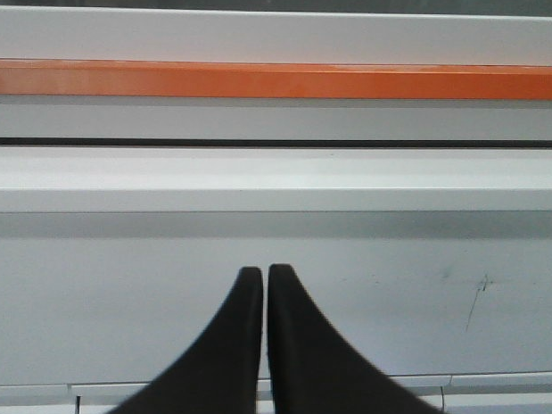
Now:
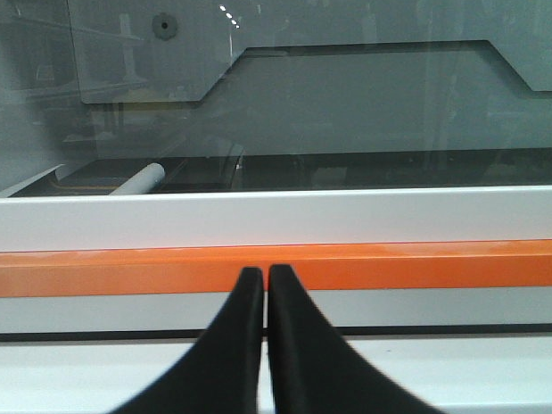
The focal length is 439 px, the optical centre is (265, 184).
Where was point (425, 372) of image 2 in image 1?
[359, 167]
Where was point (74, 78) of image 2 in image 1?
out of view
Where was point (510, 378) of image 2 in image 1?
[425, 171]
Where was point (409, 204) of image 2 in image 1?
[358, 27]
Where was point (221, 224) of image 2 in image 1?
[193, 39]
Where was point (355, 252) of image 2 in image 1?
[309, 68]
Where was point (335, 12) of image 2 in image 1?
out of view
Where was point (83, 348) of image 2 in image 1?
[72, 148]
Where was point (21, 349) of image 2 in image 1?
[16, 148]
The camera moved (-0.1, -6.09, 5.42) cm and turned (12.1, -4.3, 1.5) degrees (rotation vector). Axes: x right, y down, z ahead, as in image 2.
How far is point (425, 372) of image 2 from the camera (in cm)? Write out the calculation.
Same point in image 1: (359, 167)
Lens distortion: small
With the camera's turn undone = (359, 167) rotated by (-12.1, 4.3, -1.5) degrees = (397, 258)
Parallax in y = 258 − 372 = -114 px
Pixels from centre = 258 − 184 = 74 px
Depth = (focal length × move down − pixels from centre × move ahead) ÷ parallax = (439 × (-6.09) − 74 × 5.42) ÷ (-114) = (-2673.51 − 401.08) ÷ (-114) = -3074.59 ÷ (-114) = 27.0 cm
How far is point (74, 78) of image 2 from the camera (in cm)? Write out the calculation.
Same point in image 1: out of view, so can't triangulate
Estimated depth ≈ 95.6 cm
